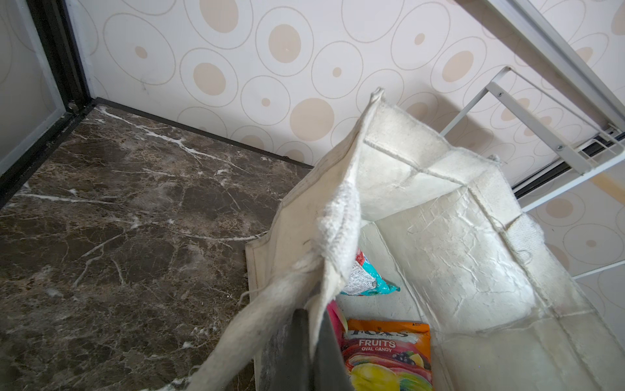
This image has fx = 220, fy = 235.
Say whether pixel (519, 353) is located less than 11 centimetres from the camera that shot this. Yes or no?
no
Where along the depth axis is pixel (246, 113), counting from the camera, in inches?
It's roughly 19.1 inches from the lens.
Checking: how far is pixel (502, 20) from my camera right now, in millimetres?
391 millimetres or so.
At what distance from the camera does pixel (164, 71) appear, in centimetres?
40.5 centimetres or so.
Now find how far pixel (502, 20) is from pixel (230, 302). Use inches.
About 25.2 inches apart.
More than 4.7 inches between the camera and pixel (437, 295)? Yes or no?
yes
